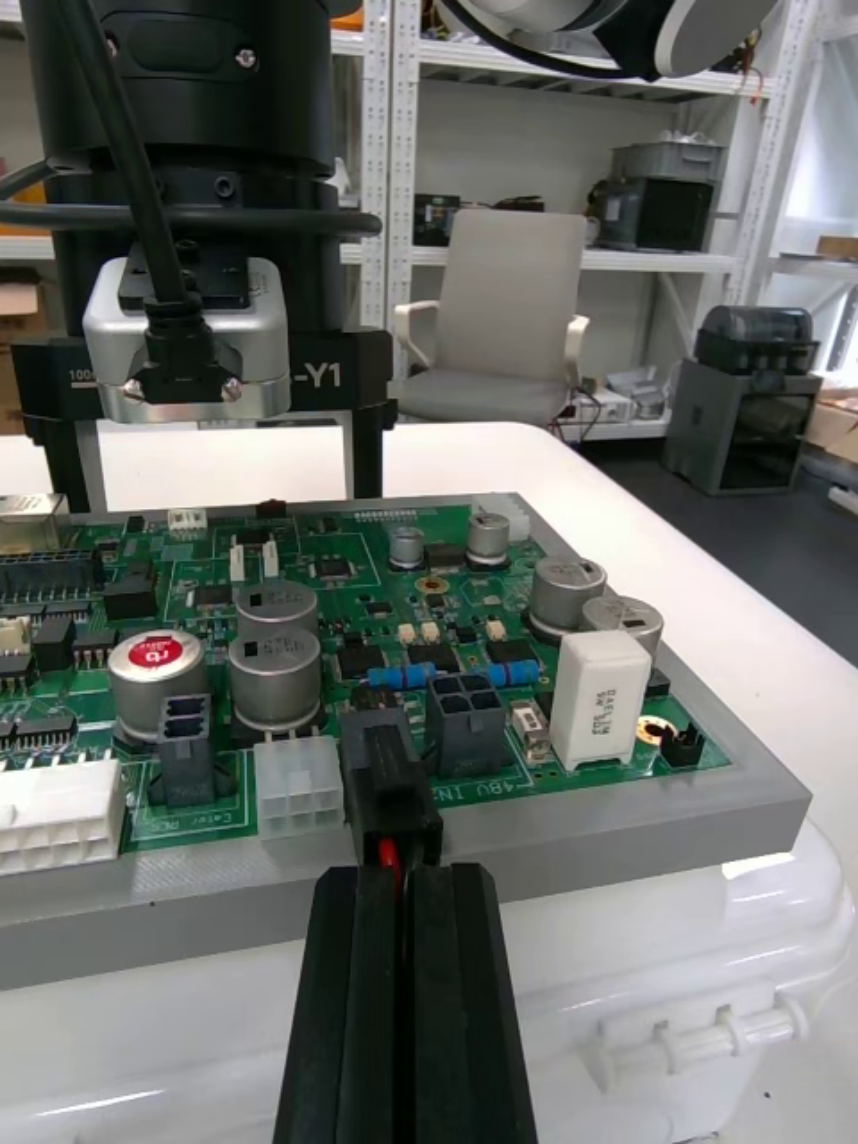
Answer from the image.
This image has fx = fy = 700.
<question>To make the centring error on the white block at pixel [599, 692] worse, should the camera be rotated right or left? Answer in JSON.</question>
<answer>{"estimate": "left"}</answer>
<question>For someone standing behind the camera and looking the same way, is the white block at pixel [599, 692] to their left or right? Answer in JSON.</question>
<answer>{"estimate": "right"}</answer>
